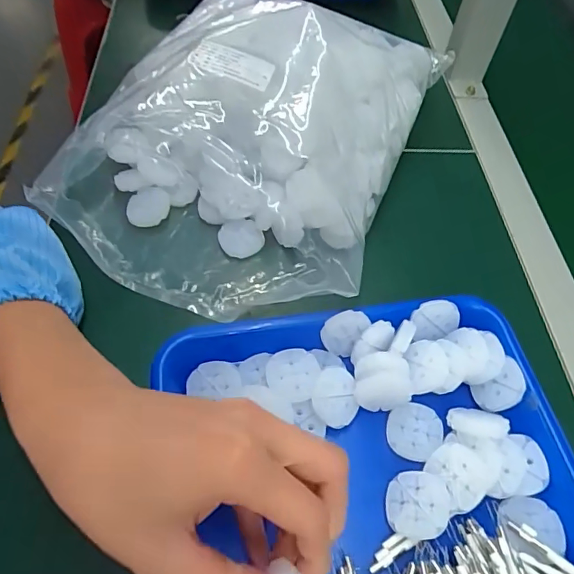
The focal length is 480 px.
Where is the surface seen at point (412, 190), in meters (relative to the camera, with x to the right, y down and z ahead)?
(0.142, -0.109, 0.531)

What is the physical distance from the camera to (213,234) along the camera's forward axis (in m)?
0.40

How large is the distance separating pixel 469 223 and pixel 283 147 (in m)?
0.30

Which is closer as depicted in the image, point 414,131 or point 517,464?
point 517,464

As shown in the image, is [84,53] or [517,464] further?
[84,53]

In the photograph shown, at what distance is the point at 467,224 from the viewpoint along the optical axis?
56.8 centimetres

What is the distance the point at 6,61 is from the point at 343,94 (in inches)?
57.19

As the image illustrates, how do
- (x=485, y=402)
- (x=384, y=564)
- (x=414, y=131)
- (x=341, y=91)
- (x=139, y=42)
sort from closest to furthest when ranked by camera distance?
1. (x=384, y=564)
2. (x=485, y=402)
3. (x=341, y=91)
4. (x=414, y=131)
5. (x=139, y=42)

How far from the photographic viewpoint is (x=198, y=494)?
196 millimetres

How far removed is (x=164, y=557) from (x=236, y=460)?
5.1cm

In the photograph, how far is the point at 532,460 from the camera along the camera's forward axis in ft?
0.94

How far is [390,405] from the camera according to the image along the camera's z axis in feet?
1.02

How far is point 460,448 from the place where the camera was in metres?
0.29

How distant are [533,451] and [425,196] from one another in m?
0.32

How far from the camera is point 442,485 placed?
277 millimetres

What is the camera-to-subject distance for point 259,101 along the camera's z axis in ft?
1.14

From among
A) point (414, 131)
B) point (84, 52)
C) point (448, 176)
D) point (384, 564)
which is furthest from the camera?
point (84, 52)

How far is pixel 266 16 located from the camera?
428 mm

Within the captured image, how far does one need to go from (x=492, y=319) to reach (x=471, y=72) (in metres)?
0.35

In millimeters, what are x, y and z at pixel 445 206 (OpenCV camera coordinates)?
(186, -94, 553)

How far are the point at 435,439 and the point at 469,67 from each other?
43.9 centimetres

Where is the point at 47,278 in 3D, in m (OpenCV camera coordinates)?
(-0.158, -0.006, 0.318)

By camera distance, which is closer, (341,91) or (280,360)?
(280,360)
